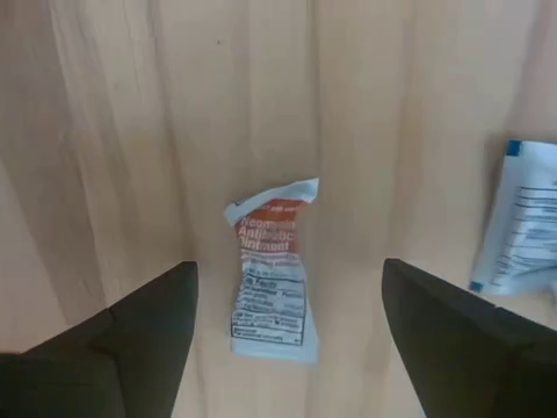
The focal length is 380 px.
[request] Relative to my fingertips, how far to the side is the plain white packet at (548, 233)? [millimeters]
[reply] right by 70
